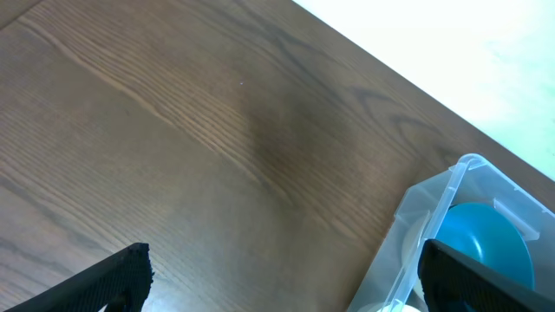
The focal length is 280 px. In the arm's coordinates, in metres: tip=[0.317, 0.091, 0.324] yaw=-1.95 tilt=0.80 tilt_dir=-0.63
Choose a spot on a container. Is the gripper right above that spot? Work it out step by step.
Container: at (473, 182)
Spot straight below the gripper: (219, 247)
Offset right in the image ~ 0.349 m
Offset up in the image ~ 0.095 m
Image right, in the arm's axes = (cos(yaw), sin(yaw)) = (cos(-1.95), sin(-1.95)) = (-0.370, -0.929)
Image up, in the arm's axes = (-sin(yaw), cos(yaw)) = (0.929, -0.370)
Move = offset right * image right + offset up * image up = 0.349 * (-0.370, -0.929) + 0.095 * (0.929, -0.370) = (-0.041, -0.359) m
Goal = tip + move = (0.317, 0.091) + (-0.041, -0.359) = (0.276, -0.268) m
Length of the move = sqrt((-0.041)**2 + (-0.359)**2) = 0.361 m
Lined up (within 0.02 m)? 0.361 >= 0.02, so no
